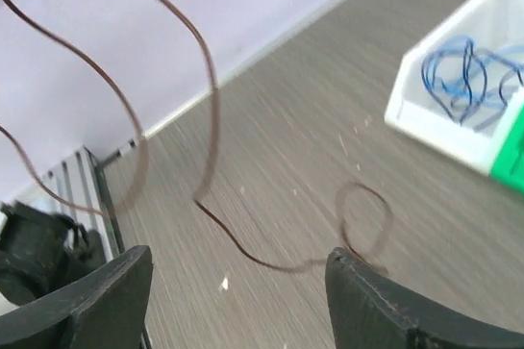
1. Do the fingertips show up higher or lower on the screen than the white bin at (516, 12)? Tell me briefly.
In the picture, the fingertips appear lower than the white bin at (516, 12).
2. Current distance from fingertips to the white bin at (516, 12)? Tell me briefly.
Around 44.3 cm, I'd say.
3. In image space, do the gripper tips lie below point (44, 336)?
No.
